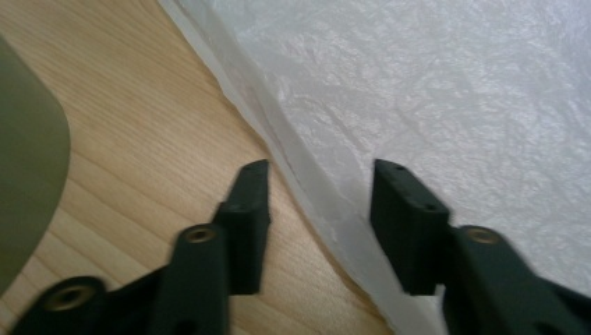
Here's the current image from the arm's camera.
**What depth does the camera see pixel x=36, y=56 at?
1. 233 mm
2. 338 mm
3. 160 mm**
3

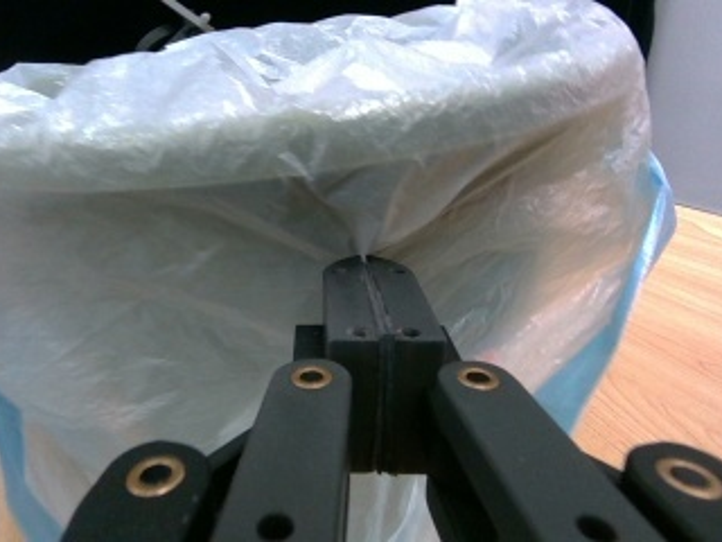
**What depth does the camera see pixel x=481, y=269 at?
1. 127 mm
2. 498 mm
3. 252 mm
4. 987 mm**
1

